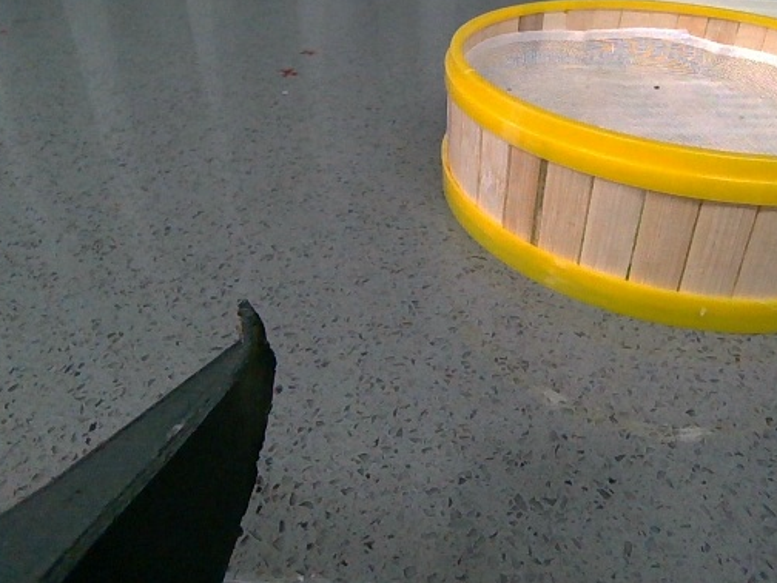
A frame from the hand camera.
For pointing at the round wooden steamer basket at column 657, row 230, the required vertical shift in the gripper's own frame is down.
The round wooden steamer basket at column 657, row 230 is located 11.7 cm from the end effector's fingertips.
